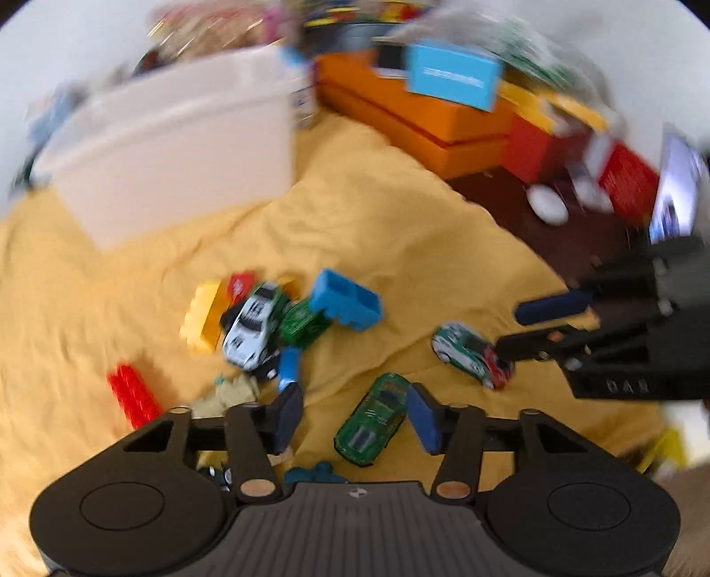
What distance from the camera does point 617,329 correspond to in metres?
0.103

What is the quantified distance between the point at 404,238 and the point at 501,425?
0.721ft

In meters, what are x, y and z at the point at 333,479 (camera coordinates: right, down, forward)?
(-0.012, 0.097, 0.172)

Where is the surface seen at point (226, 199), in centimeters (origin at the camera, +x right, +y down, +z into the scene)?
(-13.5, -11.7, 31.7)

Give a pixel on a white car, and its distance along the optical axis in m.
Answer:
(252, 328), 0.205 m

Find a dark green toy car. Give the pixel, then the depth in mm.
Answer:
[372,420], 189 mm

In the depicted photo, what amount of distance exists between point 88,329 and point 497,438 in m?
0.317

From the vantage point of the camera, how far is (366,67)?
14.46 inches

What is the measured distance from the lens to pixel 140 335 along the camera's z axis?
231 millimetres

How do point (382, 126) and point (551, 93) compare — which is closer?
point (551, 93)

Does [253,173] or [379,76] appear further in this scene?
[379,76]

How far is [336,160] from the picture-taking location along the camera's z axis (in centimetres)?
35.5

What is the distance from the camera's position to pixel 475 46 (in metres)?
0.296

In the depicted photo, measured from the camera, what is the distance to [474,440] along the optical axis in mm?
80

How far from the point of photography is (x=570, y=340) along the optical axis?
0.398 ft

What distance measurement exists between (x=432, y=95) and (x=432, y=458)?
0.358m

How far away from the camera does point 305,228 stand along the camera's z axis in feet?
0.973

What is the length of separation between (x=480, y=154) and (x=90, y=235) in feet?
1.601

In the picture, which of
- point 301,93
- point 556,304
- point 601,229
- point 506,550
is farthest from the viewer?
point 301,93
